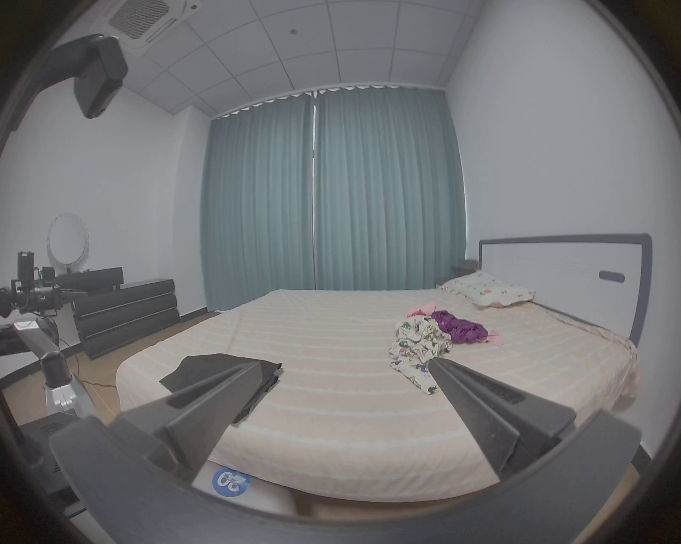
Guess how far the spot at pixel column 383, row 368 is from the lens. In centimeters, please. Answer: 51.9
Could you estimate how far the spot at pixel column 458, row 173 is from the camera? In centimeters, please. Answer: 169.0
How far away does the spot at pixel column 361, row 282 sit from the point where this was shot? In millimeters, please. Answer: 1980
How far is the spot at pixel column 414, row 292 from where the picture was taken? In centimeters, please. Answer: 148.9
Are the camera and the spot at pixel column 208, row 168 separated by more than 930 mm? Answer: yes
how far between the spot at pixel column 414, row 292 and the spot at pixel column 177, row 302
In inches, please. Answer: 104.2
